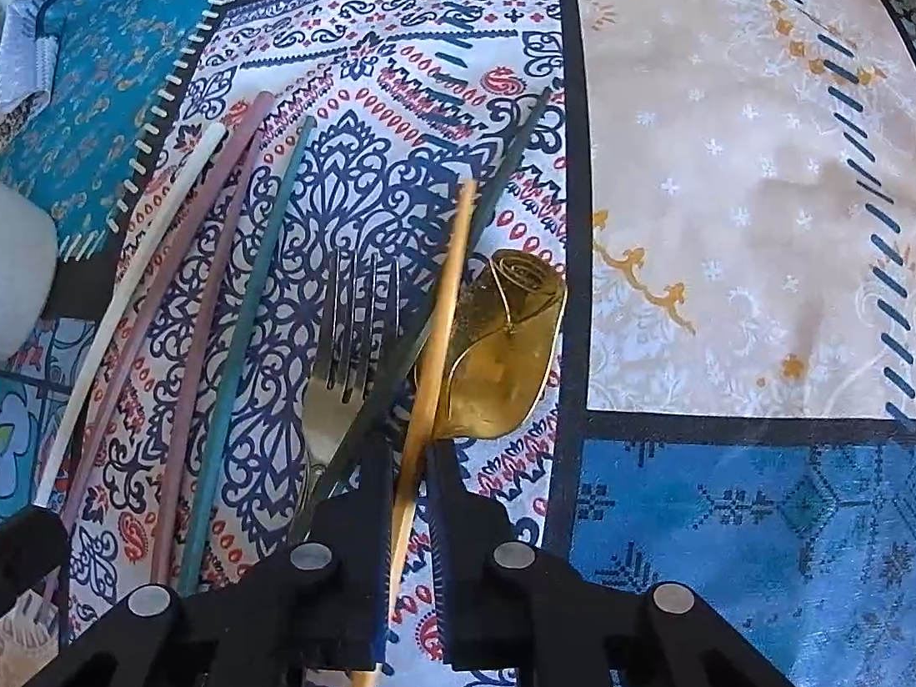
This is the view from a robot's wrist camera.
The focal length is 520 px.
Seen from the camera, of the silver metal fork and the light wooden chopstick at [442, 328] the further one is the silver metal fork.
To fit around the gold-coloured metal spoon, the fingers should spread 0.025 meters.
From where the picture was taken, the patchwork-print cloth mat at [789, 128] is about 0.120 meters away.
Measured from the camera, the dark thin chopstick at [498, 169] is 0.142 meters away.
